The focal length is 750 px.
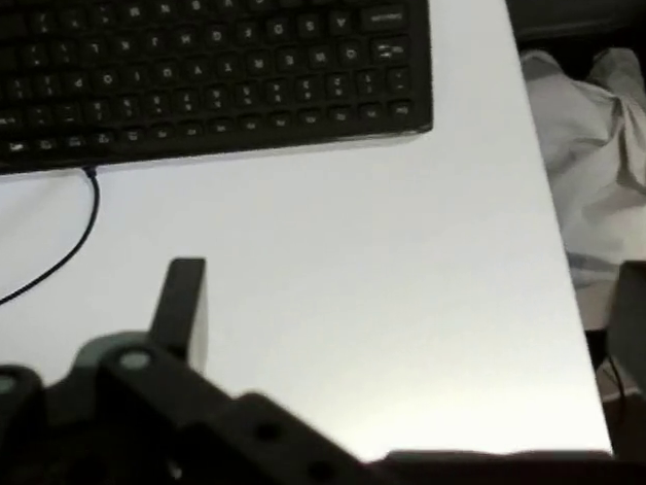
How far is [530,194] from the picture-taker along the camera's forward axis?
0.526 meters

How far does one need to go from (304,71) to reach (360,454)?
316 millimetres

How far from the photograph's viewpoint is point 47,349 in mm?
564

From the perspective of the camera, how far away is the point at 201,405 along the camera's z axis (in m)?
0.100

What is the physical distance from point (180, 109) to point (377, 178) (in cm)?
14.1

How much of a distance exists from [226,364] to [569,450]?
0.279 meters

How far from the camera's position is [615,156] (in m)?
0.705

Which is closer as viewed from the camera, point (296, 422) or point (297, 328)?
point (296, 422)

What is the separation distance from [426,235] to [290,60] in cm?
16.0

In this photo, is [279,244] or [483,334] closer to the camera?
[279,244]

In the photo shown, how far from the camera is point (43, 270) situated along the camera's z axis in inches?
21.05

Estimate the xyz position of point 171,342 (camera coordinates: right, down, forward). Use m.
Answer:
(-0.025, 0.017, 0.125)

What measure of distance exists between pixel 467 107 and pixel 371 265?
5.05 inches

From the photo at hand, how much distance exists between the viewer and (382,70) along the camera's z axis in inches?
18.36

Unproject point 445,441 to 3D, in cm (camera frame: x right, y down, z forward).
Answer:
(9.5, 15.6, 61.2)

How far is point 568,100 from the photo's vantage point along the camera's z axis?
67.3cm

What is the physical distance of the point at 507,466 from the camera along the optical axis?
99 millimetres

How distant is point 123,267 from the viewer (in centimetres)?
53.7

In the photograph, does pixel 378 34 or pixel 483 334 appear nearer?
pixel 378 34

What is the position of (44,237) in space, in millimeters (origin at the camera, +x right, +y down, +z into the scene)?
(-198, -4, 524)

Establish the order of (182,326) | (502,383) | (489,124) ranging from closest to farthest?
(182,326) < (489,124) < (502,383)

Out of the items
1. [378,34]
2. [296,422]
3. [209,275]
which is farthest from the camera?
[209,275]
